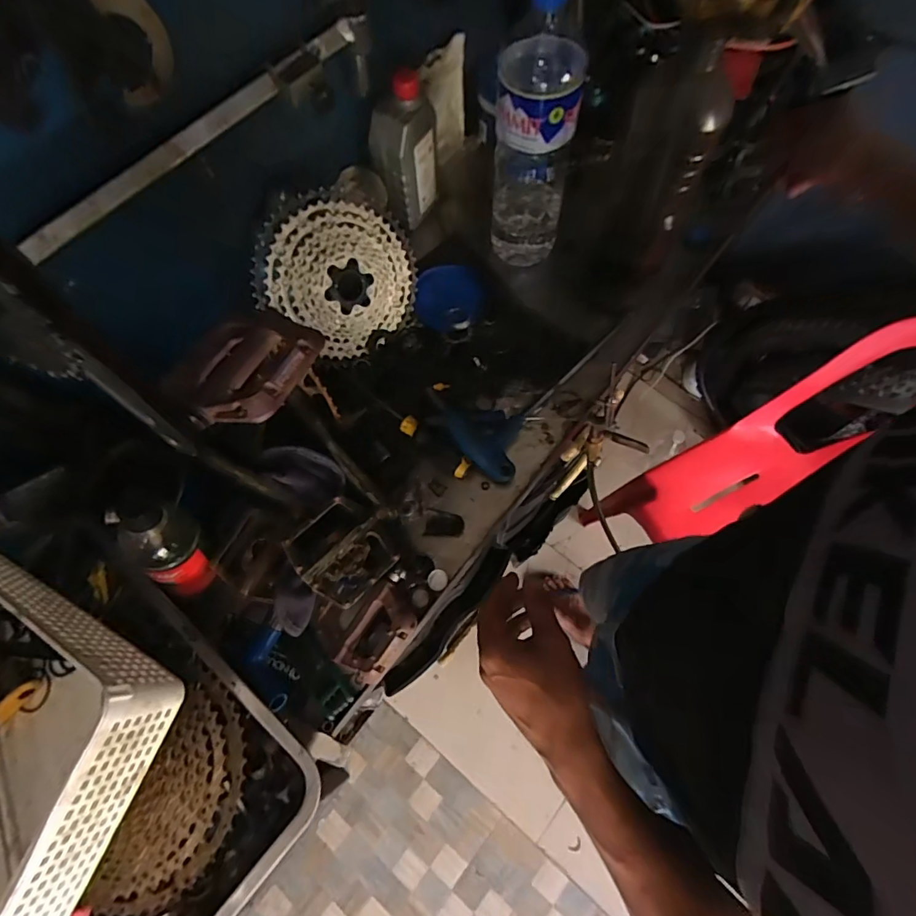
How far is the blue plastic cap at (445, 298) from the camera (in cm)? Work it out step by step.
Edges: (414, 298), (484, 298)
Actual size ≈ 9.5 cm
Size in the image = 484 − 414 = 70 px
Focal length ≈ 490 px
Depth = focal length × actual size / size in the image = 490 × 9.5 / 70 = 66.5 cm
